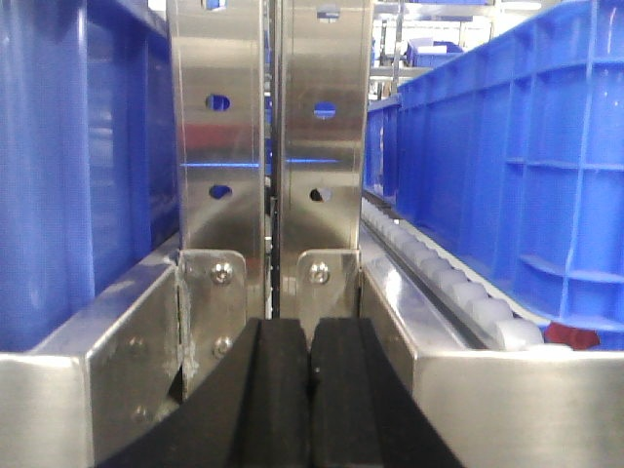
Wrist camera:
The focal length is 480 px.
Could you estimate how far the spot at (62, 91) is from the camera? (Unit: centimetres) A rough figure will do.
21 centimeters

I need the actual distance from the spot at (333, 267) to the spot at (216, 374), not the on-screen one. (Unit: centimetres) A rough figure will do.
20 centimeters

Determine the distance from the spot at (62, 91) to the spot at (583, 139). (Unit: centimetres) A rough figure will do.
24 centimeters

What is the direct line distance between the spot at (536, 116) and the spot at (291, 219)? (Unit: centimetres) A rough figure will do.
14 centimeters

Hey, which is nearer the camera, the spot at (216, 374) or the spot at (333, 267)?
the spot at (216, 374)

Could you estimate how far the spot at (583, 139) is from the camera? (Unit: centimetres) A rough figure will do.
23 centimeters

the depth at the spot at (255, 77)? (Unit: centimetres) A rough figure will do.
25 centimeters

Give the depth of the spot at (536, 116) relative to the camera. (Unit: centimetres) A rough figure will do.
25 centimeters

